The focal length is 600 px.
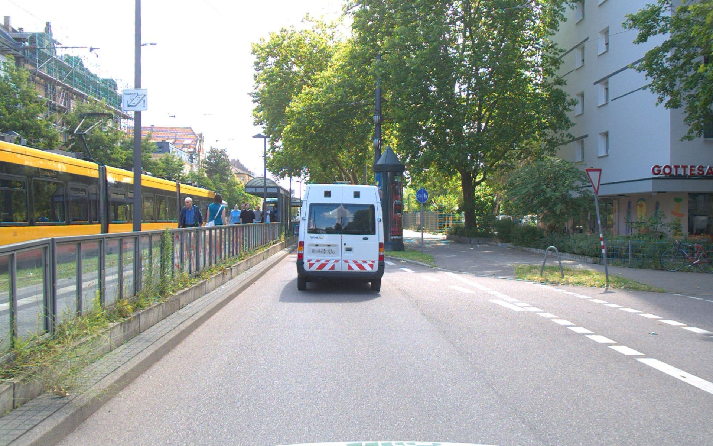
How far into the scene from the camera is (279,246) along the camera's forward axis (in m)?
28.2

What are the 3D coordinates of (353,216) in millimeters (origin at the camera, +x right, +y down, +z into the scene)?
(-230, -80, 15233)

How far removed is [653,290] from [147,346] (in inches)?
488

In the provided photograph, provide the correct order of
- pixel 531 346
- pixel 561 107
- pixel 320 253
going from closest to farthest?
pixel 531 346, pixel 320 253, pixel 561 107

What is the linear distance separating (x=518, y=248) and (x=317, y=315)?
21.6 metres

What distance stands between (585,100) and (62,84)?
49.3 metres

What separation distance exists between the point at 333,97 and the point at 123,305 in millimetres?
31475

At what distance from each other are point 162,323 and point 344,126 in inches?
1248

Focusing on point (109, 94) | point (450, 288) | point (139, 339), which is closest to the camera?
point (139, 339)

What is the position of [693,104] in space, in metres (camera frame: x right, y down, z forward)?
(12.08, -3.98, 21.84)

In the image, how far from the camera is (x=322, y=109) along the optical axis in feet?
126

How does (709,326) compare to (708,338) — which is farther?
(709,326)

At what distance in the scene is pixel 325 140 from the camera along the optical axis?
40126mm

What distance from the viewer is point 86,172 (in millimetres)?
20474

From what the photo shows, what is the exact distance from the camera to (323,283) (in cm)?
1342

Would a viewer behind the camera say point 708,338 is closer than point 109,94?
Yes

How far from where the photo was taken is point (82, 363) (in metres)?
4.77

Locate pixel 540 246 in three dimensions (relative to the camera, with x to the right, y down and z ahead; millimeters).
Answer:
(8244, 1192, 27812)

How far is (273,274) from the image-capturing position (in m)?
18.1

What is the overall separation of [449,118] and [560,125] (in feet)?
20.5

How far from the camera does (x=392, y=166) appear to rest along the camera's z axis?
31.0m

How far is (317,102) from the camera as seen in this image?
38042 mm

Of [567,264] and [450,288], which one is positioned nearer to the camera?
[450,288]
